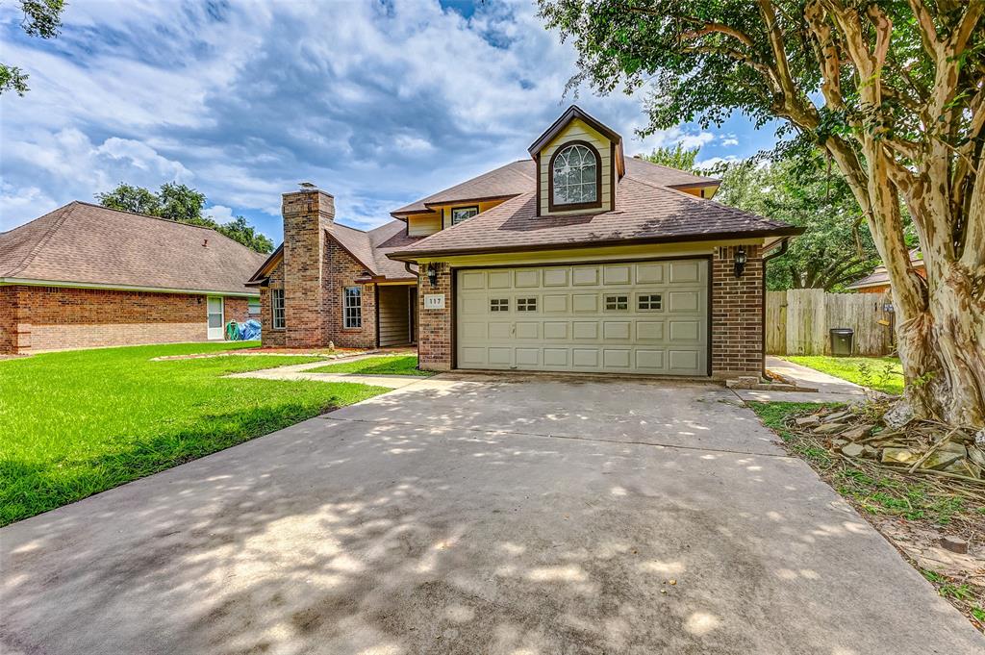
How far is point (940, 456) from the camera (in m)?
3.68
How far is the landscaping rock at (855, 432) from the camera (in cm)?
433.6
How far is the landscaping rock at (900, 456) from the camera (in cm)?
383.8
